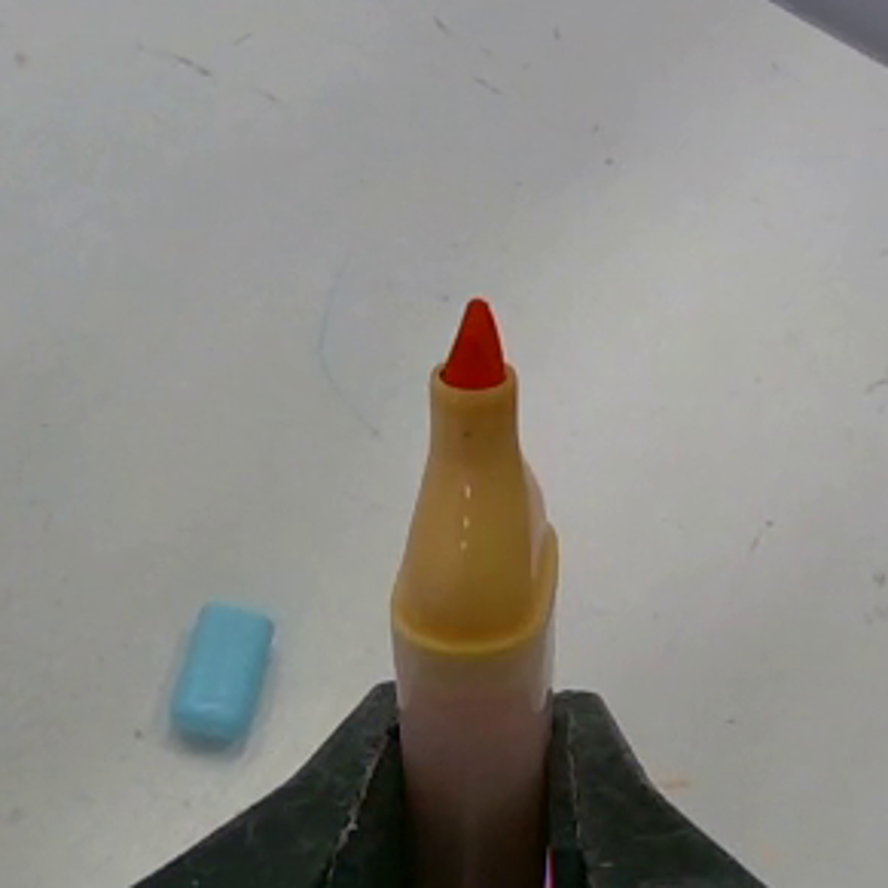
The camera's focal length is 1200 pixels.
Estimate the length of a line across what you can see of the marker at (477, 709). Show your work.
Physical size: about 1.4 cm
Edges: (399, 706), (546, 712)
Size in pixels = sqrt((546 - 399)^2 + (712 - 706)^2) = 147 px
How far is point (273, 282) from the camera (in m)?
0.47
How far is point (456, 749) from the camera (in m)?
0.12
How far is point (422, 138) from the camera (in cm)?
53.1
